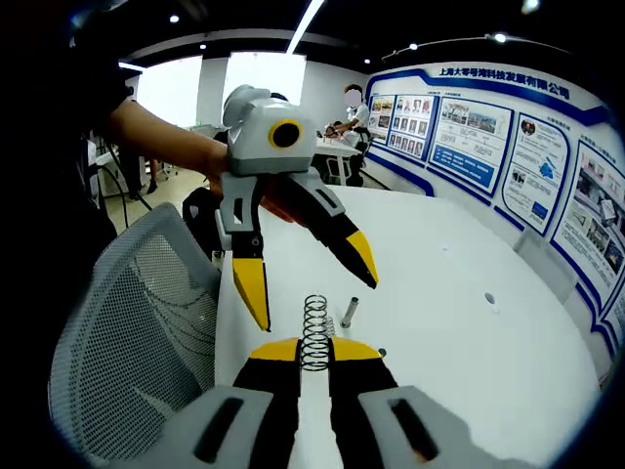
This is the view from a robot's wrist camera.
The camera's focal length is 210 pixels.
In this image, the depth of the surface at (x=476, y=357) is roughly 9.4 inches.
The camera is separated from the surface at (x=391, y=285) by 15.1 inches.
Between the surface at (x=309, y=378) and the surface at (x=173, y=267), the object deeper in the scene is the surface at (x=173, y=267).
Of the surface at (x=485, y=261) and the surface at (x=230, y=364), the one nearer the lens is the surface at (x=230, y=364).
